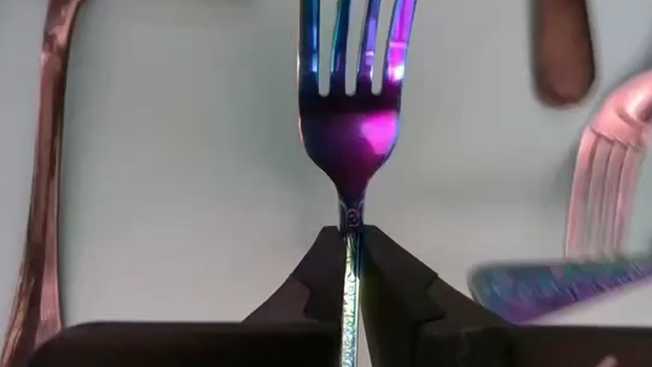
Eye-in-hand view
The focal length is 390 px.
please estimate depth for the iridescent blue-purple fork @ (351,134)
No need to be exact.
Close to 10 centimetres.
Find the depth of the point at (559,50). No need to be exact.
Roughly 12 centimetres from the viewpoint.
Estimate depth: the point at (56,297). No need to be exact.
Around 11 centimetres.
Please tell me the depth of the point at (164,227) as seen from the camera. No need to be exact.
Close to 11 centimetres.
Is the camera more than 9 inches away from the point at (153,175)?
Nope
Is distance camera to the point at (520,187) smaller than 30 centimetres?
Yep
